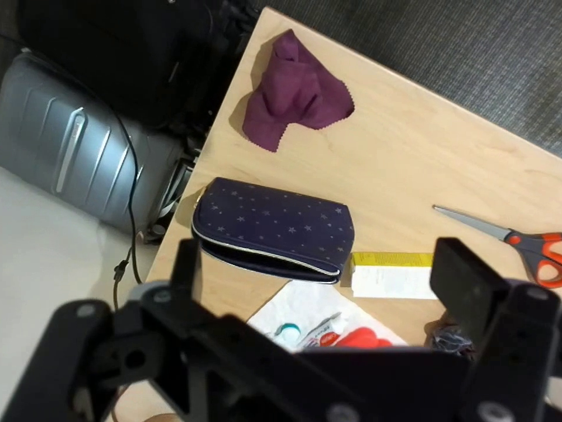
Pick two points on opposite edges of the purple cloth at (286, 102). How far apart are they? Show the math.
True size ≈ 11.0 cm
Opposite edges: (249, 139), (324, 66)
Apparent size = √((324 − 249)² + (139 − 66)²) = 105 px
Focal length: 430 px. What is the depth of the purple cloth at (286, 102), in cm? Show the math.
Depth = focal length × true size ÷ apparent size = 430 × 11.0 ÷ 105 = 45.0 cm
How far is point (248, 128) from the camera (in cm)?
46.5
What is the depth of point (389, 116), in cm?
48.1
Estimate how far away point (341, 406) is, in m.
0.071
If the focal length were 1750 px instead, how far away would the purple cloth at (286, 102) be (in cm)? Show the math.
Depth = focal length × true size ÷ apparent size = 1750 × 11.0 ÷ 105 = 183.3 cm
